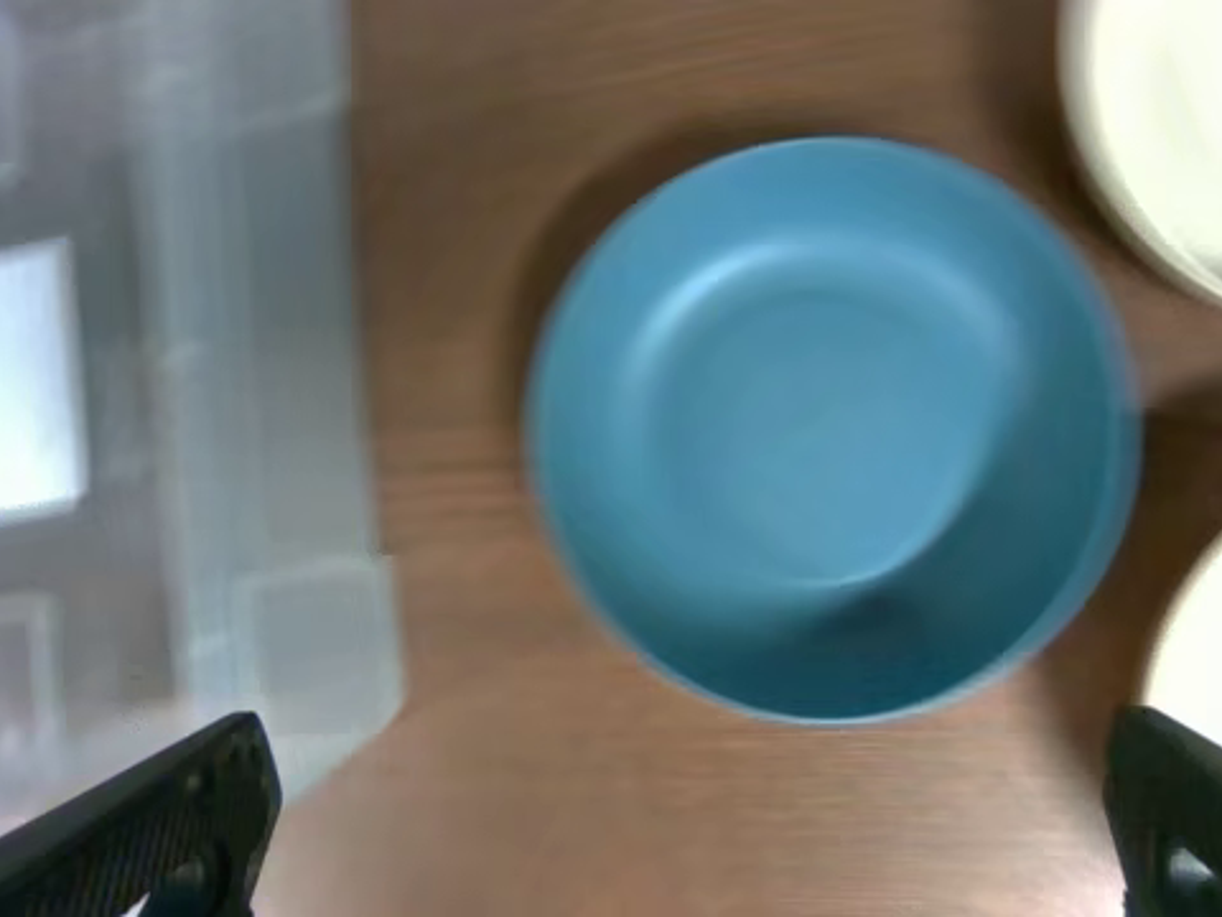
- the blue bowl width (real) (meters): 0.202
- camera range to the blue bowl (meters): 0.326
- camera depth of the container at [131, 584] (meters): 0.375
